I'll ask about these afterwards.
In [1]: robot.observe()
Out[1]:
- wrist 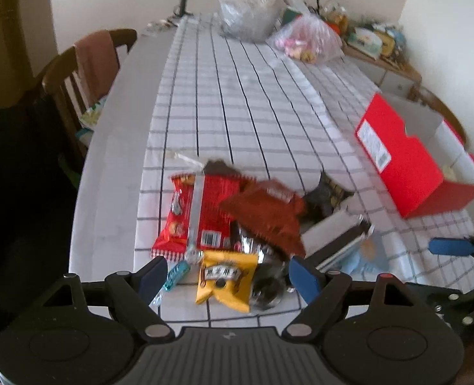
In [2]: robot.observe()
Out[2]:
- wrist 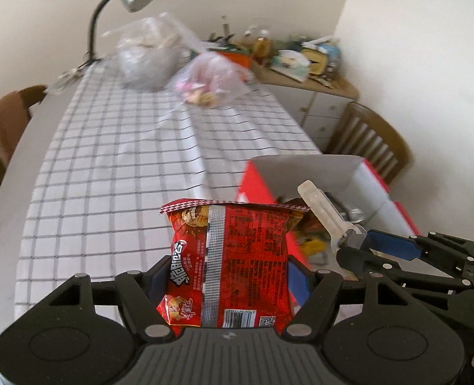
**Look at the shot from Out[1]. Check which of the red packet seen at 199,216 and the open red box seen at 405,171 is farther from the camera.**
the open red box

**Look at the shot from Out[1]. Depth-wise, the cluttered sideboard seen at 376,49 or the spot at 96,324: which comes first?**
the spot at 96,324

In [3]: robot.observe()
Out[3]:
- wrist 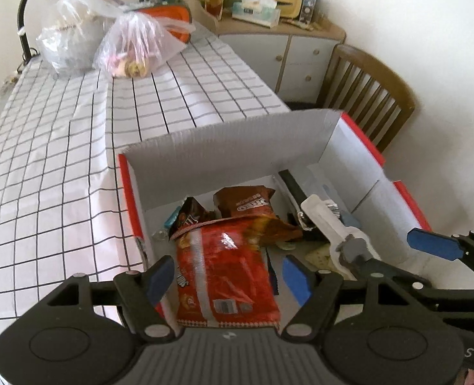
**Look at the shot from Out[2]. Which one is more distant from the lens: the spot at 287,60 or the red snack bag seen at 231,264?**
the spot at 287,60

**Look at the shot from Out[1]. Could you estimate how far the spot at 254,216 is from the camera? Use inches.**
approx. 8.6 in

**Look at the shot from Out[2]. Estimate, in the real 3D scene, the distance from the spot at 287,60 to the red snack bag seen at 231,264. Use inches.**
approx. 41.2 in

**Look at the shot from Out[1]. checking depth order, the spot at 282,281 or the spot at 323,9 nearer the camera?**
the spot at 282,281

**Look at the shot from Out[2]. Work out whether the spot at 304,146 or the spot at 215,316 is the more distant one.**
the spot at 304,146

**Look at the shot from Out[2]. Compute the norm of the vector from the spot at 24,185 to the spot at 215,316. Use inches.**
approx. 18.4 in

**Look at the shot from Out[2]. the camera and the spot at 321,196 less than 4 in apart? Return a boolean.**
false

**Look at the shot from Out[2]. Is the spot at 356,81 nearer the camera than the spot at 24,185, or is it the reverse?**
the spot at 24,185

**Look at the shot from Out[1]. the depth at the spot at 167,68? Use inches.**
approx. 19.2 in

